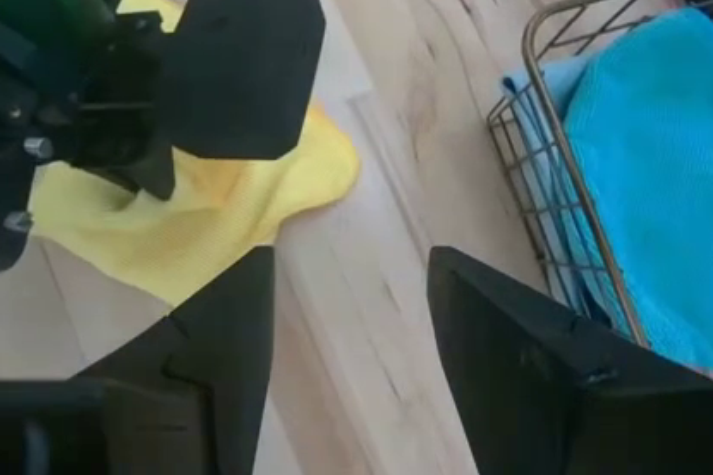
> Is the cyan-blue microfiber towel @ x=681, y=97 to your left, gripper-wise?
No
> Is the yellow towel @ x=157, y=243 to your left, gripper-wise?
Yes
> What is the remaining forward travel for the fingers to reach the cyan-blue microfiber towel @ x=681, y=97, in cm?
About 18.3 centimeters along the axis.
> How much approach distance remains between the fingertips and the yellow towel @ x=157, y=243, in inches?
Looks like 7.3 inches.
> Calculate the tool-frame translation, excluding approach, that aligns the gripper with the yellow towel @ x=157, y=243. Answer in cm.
You'd move 9.2 centimeters to the left and 9.4 centimeters down.
